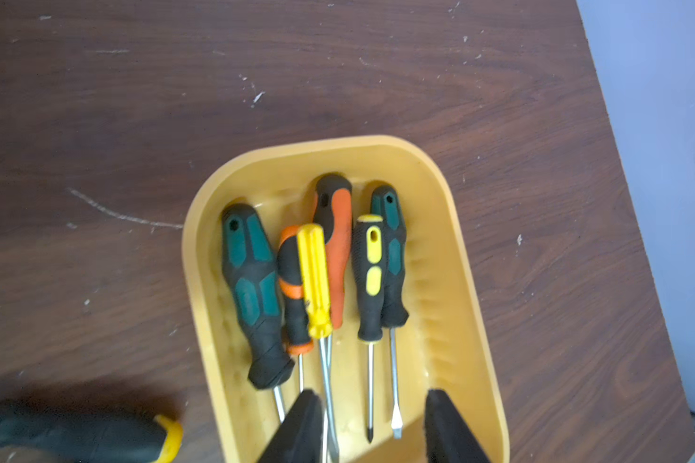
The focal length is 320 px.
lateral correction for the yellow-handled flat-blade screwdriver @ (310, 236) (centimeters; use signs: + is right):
-3.7
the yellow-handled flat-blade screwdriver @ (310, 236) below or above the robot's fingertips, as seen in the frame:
above
